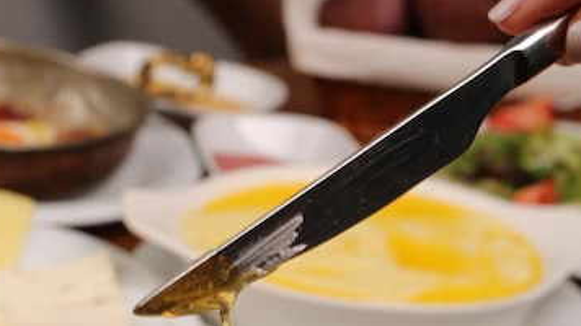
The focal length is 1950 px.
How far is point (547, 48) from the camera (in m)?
0.545
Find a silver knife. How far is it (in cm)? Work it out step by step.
Pixel: (359, 181)
Opposite edges: (144, 315), (568, 18)
Apparent span = √((568 − 144)² + (315 − 18)²) = 518 px
Physical span ≈ 13.8 cm
Depth = focal length × physical span ÷ apparent span = 1950 × 13.8 ÷ 518 = 51.9 cm
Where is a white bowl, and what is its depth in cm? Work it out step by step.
Pixel: (268, 140)
Opposite edges: (191, 137), (356, 140)
Apparent span = √((356 − 191)² + (140 − 137)²) = 165 px
Physical span ≈ 9.0 cm
Depth = focal length × physical span ÷ apparent span = 1950 × 9.0 ÷ 165 = 106.4 cm
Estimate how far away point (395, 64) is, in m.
1.184
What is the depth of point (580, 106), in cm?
126.8
